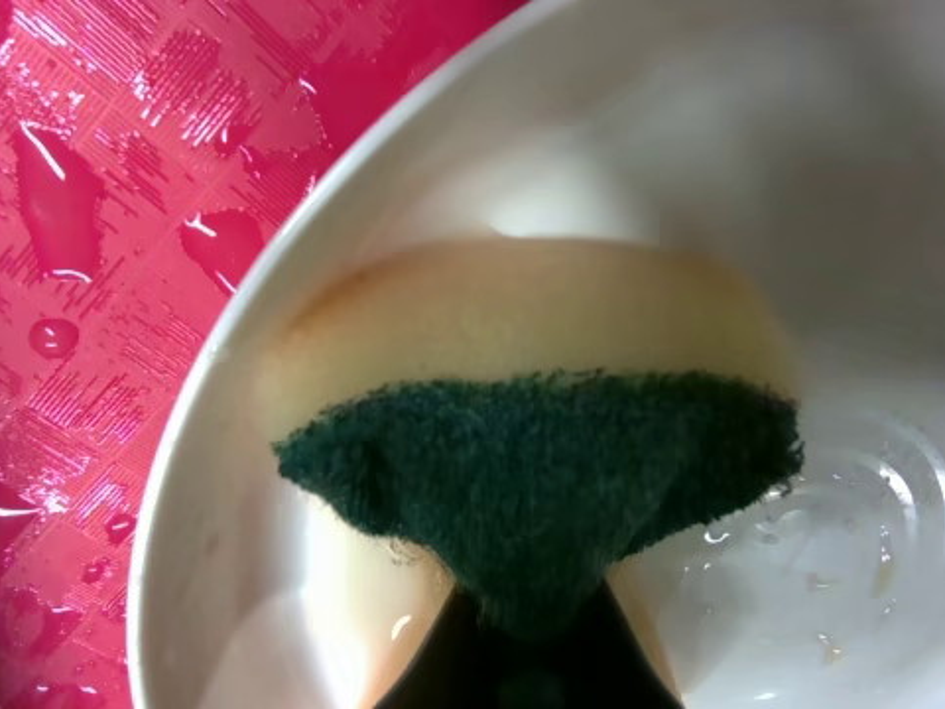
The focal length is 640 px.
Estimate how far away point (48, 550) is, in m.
0.088
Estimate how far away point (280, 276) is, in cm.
7.6
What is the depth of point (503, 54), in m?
0.071
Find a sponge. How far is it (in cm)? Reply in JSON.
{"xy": [526, 390], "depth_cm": 7.0}
